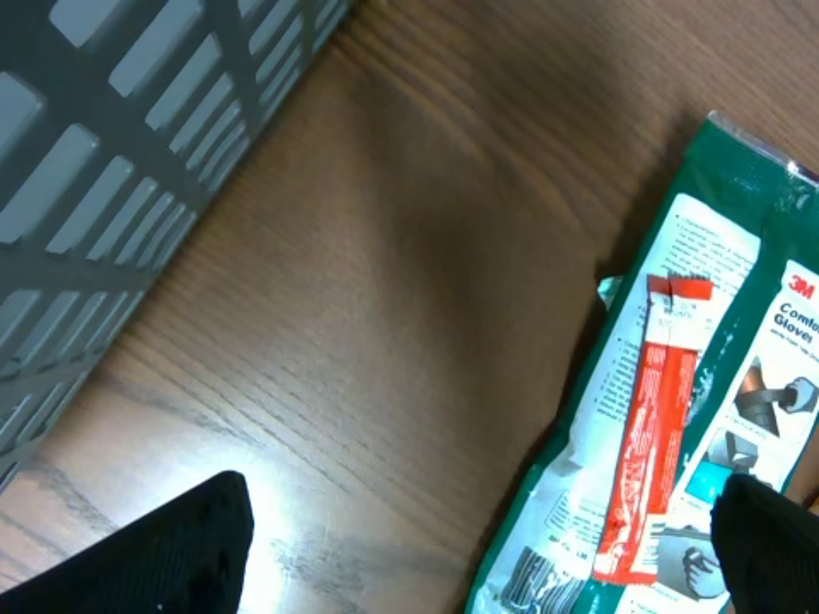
Input: Should someone who says the package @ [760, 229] appears right of the gripper in the wrist camera view be corrected?
[A] no [B] yes
Output: [A]
Input: Would turning the camera right reduce the error in centring the package?
[A] no [B] yes
Output: [B]
